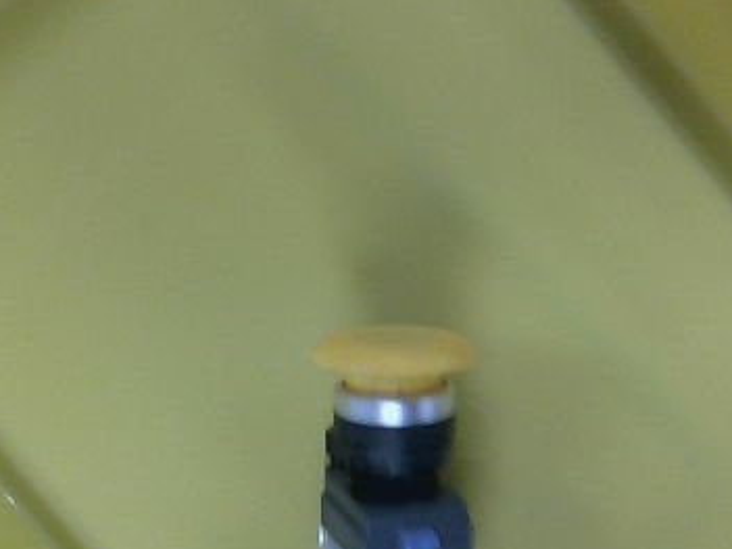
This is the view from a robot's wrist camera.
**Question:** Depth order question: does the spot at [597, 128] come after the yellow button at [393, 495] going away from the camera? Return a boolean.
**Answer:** True

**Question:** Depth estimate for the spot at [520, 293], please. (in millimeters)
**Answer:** ~265 mm

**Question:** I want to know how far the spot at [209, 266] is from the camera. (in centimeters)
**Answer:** ~26.5 cm

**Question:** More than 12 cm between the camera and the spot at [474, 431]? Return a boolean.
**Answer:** True

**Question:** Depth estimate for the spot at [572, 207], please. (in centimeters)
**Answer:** ~26.7 cm

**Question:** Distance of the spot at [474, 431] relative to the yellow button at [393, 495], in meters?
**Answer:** ~0.041 m

